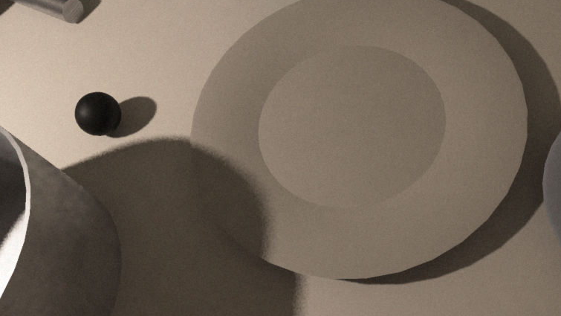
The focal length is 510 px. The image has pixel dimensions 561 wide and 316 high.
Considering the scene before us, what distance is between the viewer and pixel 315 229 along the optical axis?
0.371m

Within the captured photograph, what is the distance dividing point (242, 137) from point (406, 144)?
0.134m

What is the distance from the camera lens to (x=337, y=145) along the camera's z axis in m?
0.405

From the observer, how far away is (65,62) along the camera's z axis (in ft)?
1.738

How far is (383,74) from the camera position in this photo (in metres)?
0.424

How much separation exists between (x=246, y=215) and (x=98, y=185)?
0.491 ft

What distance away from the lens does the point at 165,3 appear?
1.751ft

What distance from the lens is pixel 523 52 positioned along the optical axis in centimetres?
40.6

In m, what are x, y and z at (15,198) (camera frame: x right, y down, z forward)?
(-0.238, 0.036, 0.460)

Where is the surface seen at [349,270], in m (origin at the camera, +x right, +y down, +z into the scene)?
(0.047, 0.076, 0.346)

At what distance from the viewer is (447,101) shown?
15.63 inches

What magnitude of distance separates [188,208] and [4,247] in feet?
0.548

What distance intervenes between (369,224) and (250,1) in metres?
0.265

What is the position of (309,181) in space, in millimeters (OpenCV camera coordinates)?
(23, 19, 396)

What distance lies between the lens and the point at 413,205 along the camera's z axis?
0.363 metres

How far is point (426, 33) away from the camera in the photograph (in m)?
0.423

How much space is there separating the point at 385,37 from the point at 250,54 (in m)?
0.120

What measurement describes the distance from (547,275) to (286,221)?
0.587 ft
